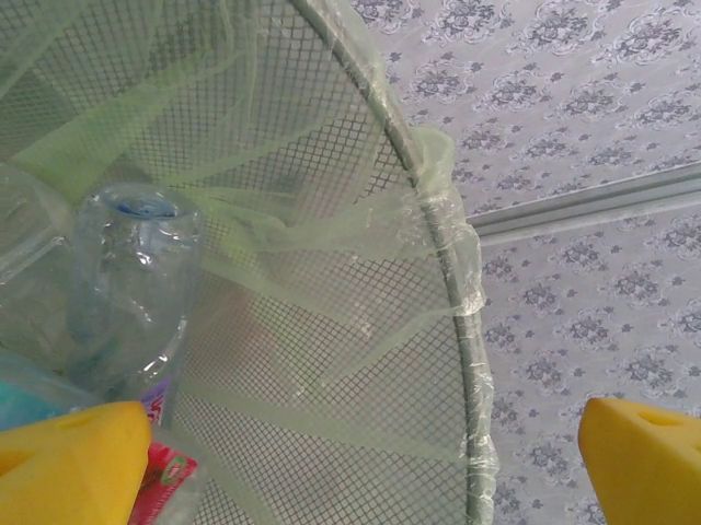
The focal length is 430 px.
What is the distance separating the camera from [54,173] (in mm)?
194

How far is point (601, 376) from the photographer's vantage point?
1.866 feet

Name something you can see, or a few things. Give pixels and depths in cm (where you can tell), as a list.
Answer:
- pale green liner (443, 186): 15.3 cm
- clear bottle (131, 283)

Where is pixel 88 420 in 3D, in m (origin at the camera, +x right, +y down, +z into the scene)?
(-0.050, 0.029, 0.079)

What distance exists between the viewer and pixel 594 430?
8.8 centimetres

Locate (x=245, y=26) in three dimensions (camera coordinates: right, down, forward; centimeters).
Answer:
(-3.3, -7.0, 12.7)

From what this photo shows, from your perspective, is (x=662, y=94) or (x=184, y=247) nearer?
(x=184, y=247)

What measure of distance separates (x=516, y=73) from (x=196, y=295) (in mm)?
410

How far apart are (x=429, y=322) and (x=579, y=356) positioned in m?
0.524

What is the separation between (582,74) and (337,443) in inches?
17.93

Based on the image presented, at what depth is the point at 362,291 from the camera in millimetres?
181

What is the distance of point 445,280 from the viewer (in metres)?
0.163

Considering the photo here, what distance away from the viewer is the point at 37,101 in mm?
156

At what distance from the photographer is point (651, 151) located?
54.5 centimetres

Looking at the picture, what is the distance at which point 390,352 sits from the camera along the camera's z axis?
0.590 ft

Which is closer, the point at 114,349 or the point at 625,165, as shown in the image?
the point at 114,349

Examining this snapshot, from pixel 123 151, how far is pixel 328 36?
0.110 meters

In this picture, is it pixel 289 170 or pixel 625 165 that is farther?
pixel 625 165
